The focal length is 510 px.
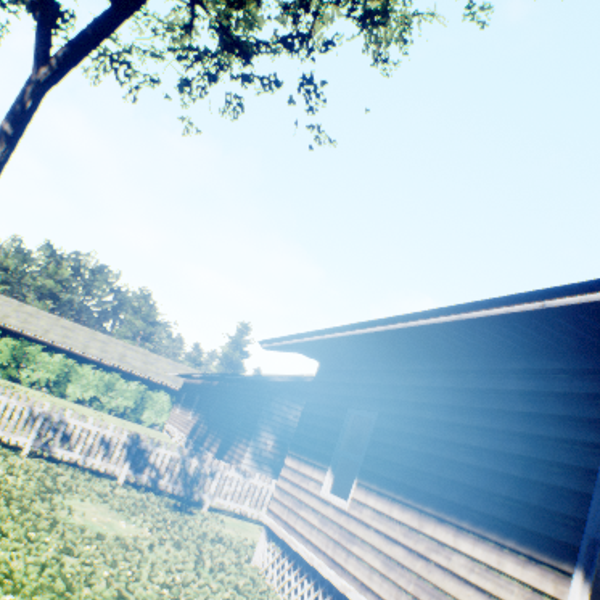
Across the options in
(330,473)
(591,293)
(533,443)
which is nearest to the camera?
(591,293)

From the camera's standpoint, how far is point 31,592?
542 cm

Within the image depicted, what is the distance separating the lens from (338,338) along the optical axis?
7832 mm

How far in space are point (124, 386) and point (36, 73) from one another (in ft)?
94.8

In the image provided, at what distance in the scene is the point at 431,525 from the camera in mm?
5961

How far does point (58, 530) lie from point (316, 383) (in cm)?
549

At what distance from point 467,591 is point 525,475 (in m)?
1.35

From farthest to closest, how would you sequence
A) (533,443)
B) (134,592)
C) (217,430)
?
(217,430) > (134,592) > (533,443)

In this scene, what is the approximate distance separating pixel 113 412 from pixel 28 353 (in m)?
8.09

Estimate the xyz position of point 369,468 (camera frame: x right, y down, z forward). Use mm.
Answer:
(1064, 2633, 7686)

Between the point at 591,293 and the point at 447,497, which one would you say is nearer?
the point at 591,293

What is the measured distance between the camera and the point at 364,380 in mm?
9048

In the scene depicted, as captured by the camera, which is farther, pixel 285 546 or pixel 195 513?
pixel 195 513

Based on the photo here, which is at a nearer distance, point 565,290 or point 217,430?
point 565,290

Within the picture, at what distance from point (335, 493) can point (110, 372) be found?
3372 cm

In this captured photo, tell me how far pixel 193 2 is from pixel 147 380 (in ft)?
103

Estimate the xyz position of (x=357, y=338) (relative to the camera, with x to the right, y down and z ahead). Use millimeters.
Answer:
(836, 602, 7396)

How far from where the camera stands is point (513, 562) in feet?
15.6

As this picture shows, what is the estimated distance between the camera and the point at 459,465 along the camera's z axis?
601cm

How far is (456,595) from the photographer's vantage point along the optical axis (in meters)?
5.18

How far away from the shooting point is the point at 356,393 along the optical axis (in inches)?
358

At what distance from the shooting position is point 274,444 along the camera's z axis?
1906 cm

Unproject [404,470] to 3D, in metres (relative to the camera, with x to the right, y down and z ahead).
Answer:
(1.44, 2.39, 6.90)
